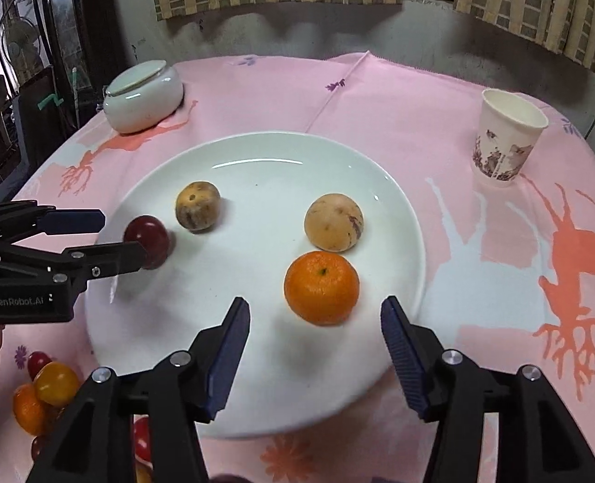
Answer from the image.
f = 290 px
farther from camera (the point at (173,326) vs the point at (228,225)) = The point at (228,225).
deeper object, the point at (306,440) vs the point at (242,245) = The point at (242,245).
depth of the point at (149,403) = 57 mm.
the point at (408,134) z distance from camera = 281 mm.
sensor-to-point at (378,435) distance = 131 mm.
